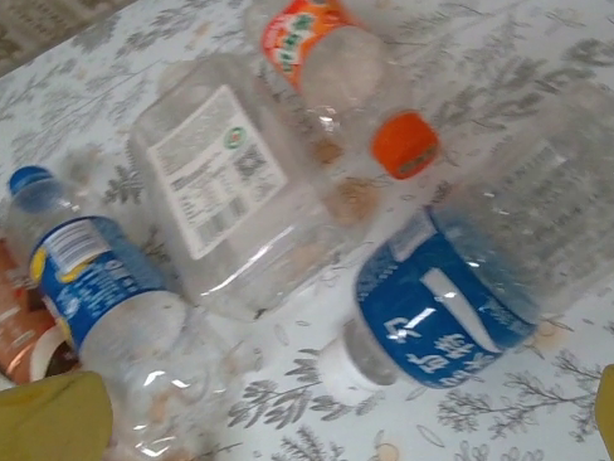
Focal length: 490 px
For the white label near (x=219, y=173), the stationary target, which direction must the orange-capped bottle near (x=350, y=83) be moved horizontally in the image?
=> left
In this shot, which object is farther from the gripper's fingertips, the blue-capped bottle near (x=165, y=368) or the orange-label bottle near (x=316, y=11)?
=> orange-label bottle
which way does the orange-capped bottle near (x=350, y=83) move in the image to get to the orange-label bottle near (x=316, y=11), up or down?
=> up
To bring the orange-capped bottle near (x=350, y=83) over to the white label, does the robot need to move it down or up in the image?
=> down
